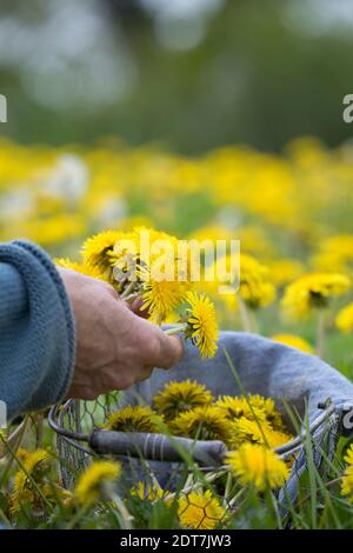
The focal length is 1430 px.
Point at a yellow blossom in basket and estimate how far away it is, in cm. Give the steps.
Location: (251, 408)
Opposite edges: (217, 400), (280, 415)
Size in the image = sqrt((280 - 217)**2 + (415 - 400)**2) = 65 px
Physical size ~ 4.7 cm
Distance = focal length * physical size / size in the image = 1430 * 4.7 / 65 = 103.4 cm
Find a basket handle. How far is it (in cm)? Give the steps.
Location: (158, 447)
Opposite edges: (90, 440), (225, 453)
Size in the image = sqrt((225 - 90)**2 + (453 - 440)**2) = 136 px
Physical size ~ 8.5 cm
Distance = focal length * physical size / size in the image = 1430 * 8.5 / 136 = 89.4 cm
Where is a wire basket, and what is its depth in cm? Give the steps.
Location: (147, 446)
Opposite edges: (58, 439), (333, 434)
Size in the image = sqrt((333 - 58)**2 + (439 - 434)**2) = 275 px
Physical size ~ 17.8 cm
Distance = focal length * physical size / size in the image = 1430 * 17.8 / 275 = 92.6 cm
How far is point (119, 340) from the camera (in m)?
0.921
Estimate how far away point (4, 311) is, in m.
0.886
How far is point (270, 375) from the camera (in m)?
1.093
